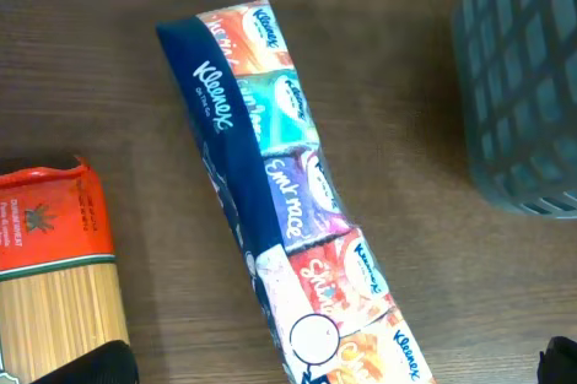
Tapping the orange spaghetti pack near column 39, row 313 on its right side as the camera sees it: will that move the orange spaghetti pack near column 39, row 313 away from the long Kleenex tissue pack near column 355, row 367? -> yes
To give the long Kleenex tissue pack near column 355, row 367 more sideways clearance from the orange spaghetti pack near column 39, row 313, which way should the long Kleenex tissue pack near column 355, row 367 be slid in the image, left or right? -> right
